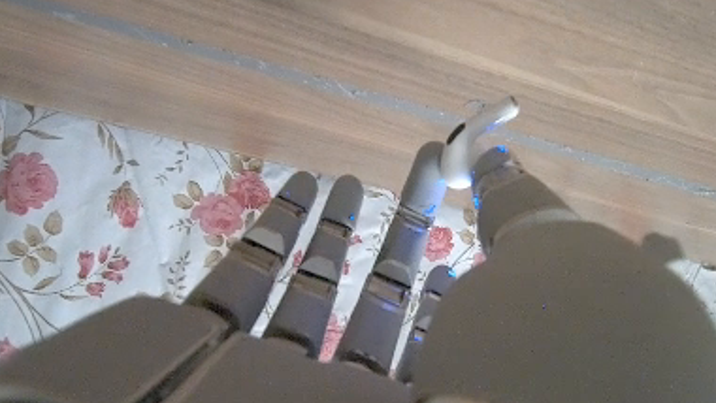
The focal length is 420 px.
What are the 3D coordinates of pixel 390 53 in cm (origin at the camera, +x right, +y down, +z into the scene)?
(2.0, -7.5, 24.9)

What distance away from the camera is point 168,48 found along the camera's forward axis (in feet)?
0.993

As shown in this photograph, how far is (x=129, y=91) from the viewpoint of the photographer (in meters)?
0.398

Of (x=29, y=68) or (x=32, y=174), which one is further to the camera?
(x=32, y=174)

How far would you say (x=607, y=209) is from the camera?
0.457 meters

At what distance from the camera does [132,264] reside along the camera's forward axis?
538 mm

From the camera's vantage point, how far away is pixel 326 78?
0.972ft

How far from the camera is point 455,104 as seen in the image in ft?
0.956

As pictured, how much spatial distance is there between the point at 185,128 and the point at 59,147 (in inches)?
6.58

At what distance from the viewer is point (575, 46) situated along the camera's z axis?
206mm

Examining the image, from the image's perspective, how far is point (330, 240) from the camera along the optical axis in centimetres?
15.2

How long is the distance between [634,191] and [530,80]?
21.9 cm

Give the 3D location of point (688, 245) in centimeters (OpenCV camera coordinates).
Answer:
(47.0, 5.7, 55.6)

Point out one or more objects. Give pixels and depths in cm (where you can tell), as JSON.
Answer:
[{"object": "wooden table", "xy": [349, 25], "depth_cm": 23.2}, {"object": "small white AirPod", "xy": [464, 144]}]

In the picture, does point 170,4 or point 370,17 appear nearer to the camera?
point 370,17

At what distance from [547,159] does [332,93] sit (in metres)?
0.185

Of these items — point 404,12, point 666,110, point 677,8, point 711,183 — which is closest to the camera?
point 677,8

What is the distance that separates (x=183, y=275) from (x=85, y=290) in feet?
0.357
